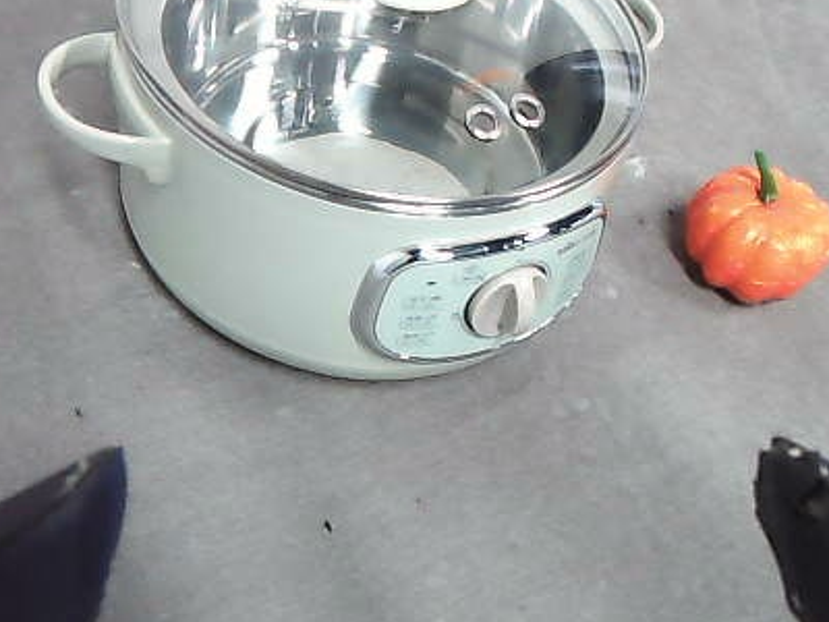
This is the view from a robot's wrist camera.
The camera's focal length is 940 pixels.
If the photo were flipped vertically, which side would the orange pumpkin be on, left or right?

right

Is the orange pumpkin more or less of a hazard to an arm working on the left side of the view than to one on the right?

less

